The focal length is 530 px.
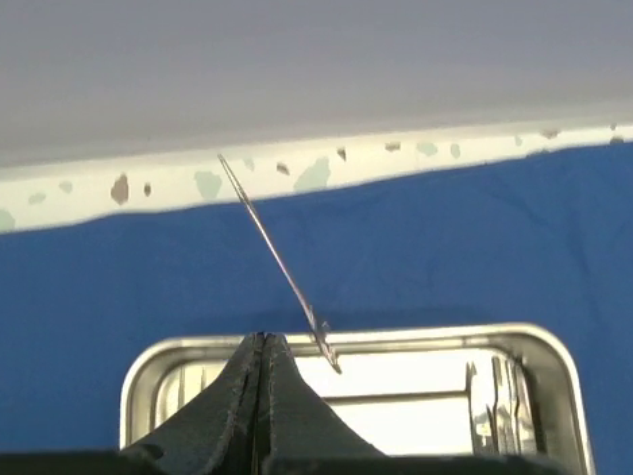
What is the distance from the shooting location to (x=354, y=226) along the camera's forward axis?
1.134ft

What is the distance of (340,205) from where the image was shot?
0.350 m

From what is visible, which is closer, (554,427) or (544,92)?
(554,427)

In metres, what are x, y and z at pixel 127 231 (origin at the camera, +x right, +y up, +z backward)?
(-0.122, 0.004, -0.334)

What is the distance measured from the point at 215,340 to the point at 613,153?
302 millimetres

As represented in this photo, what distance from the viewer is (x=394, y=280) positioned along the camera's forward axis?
335mm

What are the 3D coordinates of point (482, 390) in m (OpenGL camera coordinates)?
(0.100, -0.092, -0.317)

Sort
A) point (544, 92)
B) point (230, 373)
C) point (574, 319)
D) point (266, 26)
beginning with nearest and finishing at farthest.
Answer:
point (230, 373) < point (266, 26) < point (574, 319) < point (544, 92)

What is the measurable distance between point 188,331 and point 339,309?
9.4 cm

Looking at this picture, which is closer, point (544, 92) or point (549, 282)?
point (549, 282)

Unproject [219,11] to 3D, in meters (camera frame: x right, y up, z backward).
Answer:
(-0.048, 0.112, -0.262)

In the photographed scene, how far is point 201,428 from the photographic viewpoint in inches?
3.23

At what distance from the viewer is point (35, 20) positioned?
0.249 metres

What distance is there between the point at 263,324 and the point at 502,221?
0.562 ft

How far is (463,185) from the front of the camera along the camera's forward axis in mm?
361

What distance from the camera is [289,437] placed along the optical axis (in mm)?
78

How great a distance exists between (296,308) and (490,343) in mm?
118

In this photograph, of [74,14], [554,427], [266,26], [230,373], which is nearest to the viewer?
[230,373]

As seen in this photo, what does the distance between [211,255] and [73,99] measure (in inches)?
4.91

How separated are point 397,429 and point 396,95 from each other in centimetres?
21.2

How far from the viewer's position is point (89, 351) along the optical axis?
30.7 centimetres

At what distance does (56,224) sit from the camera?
1.099 ft

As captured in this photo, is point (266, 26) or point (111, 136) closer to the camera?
point (266, 26)
